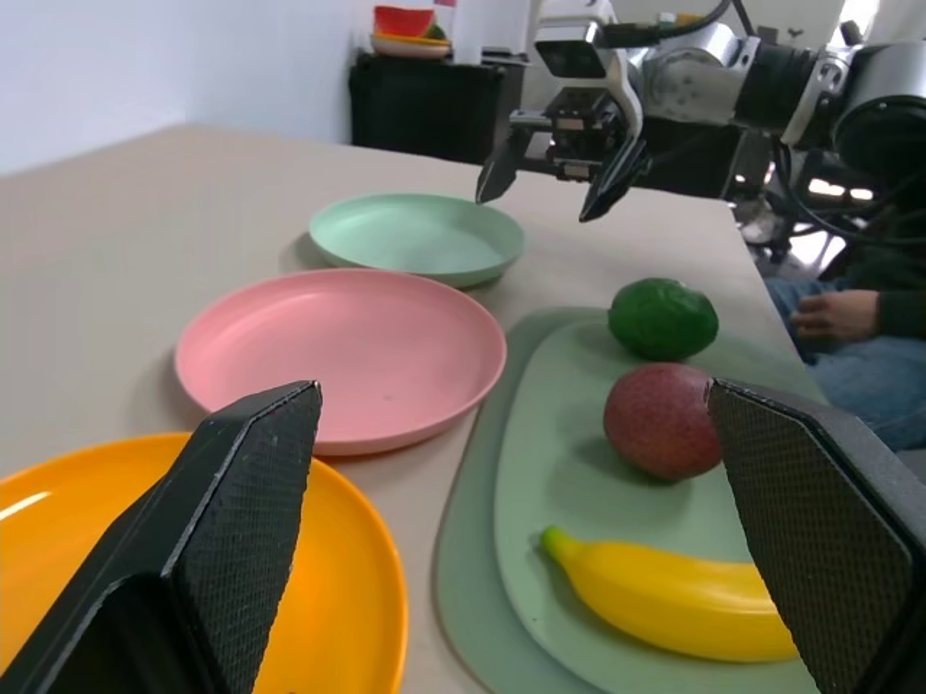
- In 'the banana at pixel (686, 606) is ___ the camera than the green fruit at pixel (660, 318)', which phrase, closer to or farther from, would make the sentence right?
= closer to
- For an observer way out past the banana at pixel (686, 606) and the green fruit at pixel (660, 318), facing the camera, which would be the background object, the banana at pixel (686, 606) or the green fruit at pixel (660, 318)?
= the banana
